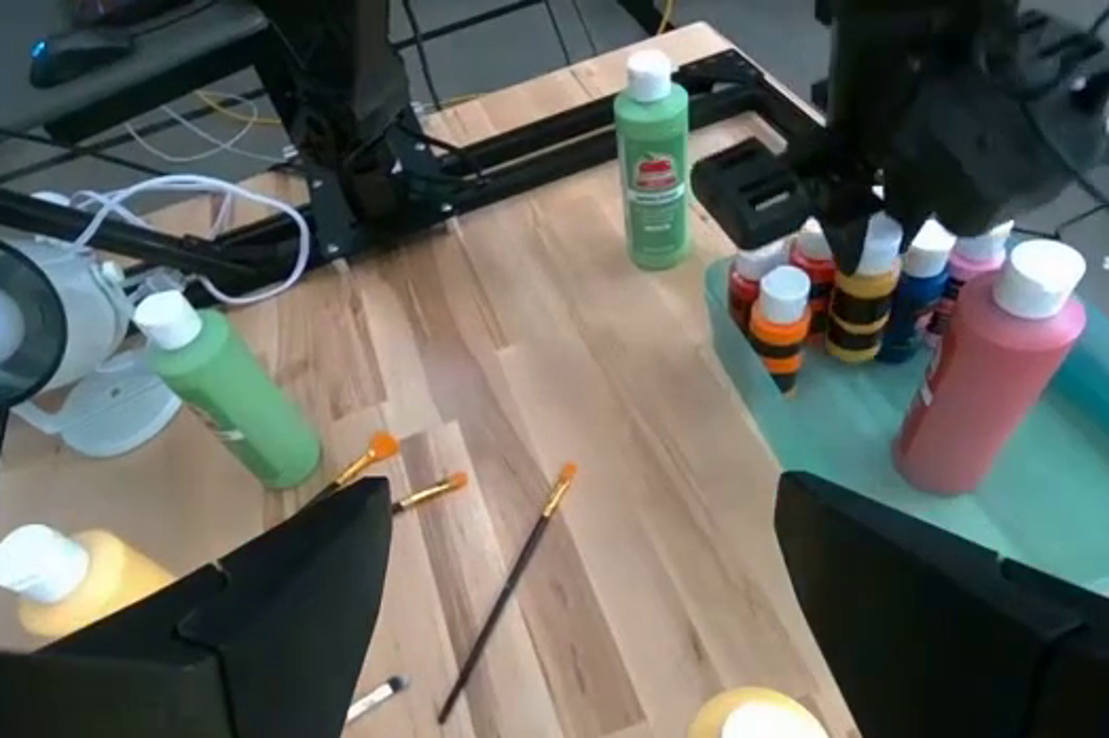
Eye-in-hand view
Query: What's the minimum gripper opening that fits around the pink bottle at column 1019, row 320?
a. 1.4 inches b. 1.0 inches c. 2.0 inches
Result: c
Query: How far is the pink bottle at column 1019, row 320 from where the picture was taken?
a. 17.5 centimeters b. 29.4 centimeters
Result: b
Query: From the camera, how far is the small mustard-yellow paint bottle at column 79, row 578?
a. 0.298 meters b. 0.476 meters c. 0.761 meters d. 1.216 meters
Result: a
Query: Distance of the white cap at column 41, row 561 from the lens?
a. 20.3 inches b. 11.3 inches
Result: b
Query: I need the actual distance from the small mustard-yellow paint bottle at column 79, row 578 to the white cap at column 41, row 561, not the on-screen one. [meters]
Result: 0.018 meters
